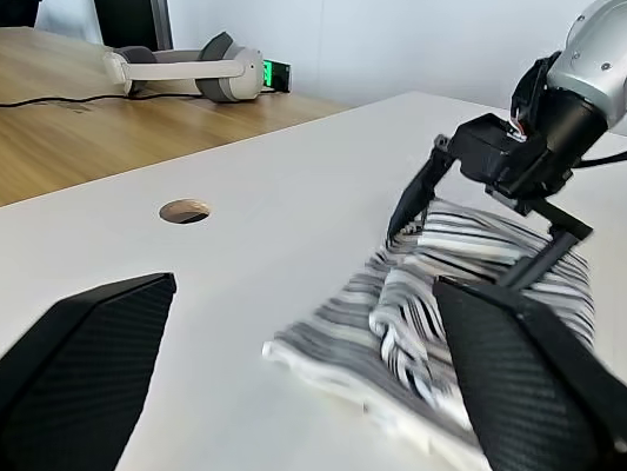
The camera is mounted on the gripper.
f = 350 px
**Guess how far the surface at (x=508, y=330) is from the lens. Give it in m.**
Maybe 0.065 m.

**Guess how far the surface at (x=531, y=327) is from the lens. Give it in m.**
Maybe 0.062 m.

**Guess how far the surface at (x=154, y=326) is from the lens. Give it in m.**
Maybe 0.087 m.

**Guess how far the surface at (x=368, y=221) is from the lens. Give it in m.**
Maybe 0.359 m.

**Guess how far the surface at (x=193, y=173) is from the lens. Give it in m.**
Maybe 0.428 m.

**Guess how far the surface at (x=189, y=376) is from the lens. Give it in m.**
Maybe 0.192 m.

